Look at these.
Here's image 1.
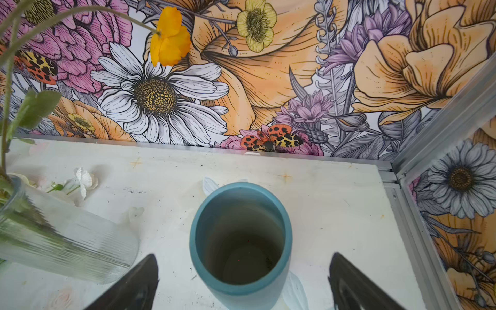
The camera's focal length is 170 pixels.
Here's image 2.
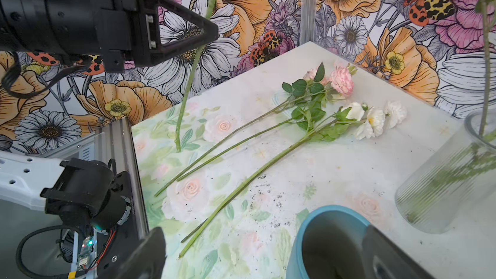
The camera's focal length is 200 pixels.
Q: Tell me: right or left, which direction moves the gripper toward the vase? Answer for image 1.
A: left
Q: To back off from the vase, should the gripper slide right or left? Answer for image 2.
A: left
